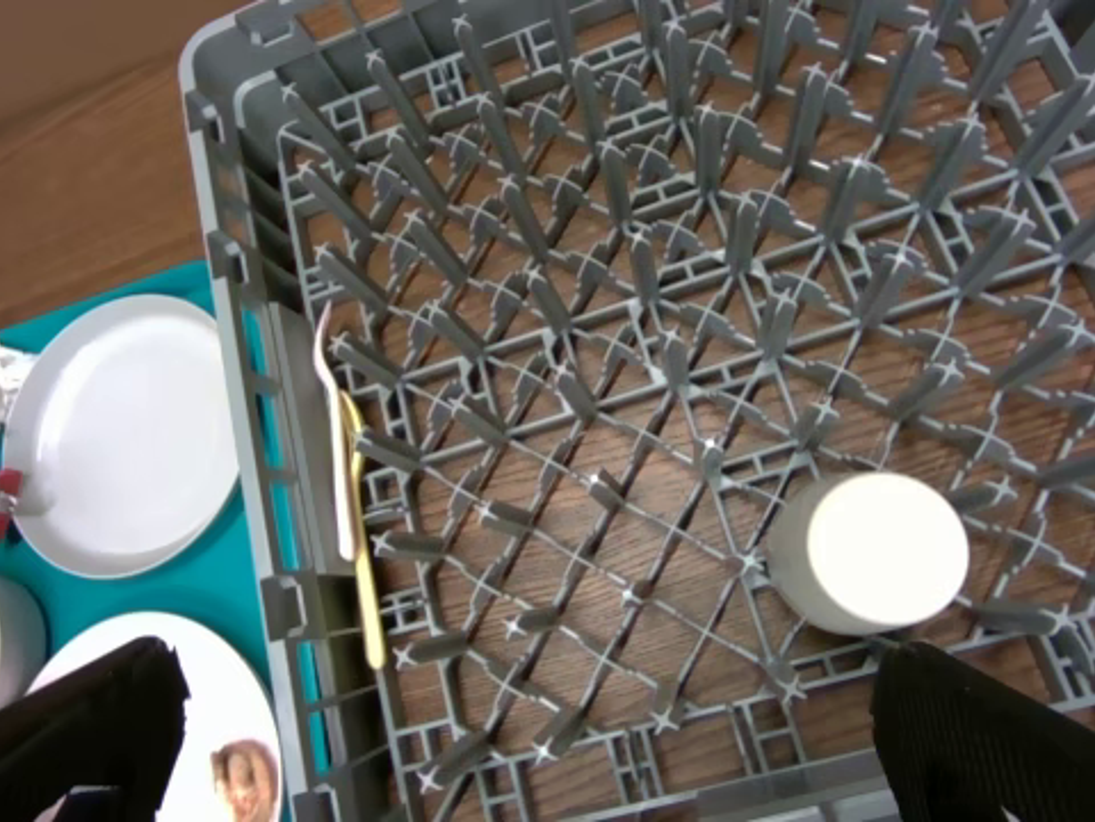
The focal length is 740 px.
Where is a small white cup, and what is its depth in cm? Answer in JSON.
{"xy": [865, 540], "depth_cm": 27.8}
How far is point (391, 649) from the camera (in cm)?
40.8
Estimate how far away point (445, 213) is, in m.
0.47
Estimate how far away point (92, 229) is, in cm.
55.3
